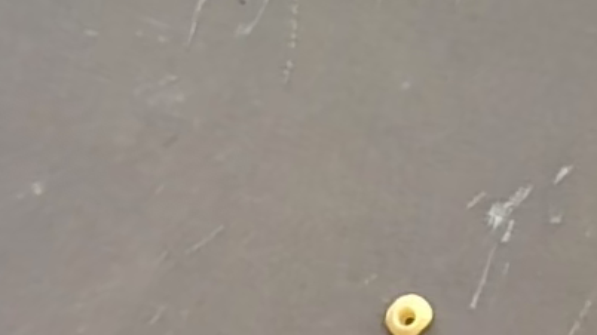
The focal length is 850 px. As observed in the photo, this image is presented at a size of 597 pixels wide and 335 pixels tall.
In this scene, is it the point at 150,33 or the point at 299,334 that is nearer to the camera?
the point at 299,334

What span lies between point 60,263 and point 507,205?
9.1 cm

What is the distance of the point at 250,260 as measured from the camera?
6.75 inches

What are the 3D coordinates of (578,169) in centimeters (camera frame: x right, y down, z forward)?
(5.7, 0.0, 17.3)

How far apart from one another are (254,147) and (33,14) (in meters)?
0.061

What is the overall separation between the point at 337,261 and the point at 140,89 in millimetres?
58

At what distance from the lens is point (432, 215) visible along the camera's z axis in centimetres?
17.4

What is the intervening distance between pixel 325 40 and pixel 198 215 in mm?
50

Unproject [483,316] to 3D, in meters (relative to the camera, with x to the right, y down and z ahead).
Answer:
(0.036, 0.029, 0.164)

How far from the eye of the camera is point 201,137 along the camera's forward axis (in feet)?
0.598

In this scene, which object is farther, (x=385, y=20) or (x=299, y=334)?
(x=385, y=20)

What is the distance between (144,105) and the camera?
185 millimetres

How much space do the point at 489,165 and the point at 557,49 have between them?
3.2 centimetres

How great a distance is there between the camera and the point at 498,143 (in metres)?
0.178

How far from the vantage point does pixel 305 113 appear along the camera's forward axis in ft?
0.605

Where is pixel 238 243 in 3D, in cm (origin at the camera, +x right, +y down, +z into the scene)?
(-1.2, 1.6, 17.3)

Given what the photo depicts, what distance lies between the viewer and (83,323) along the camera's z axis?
0.166 m

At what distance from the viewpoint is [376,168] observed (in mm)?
179

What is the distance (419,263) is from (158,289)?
52 mm

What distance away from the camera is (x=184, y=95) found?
0.611 feet
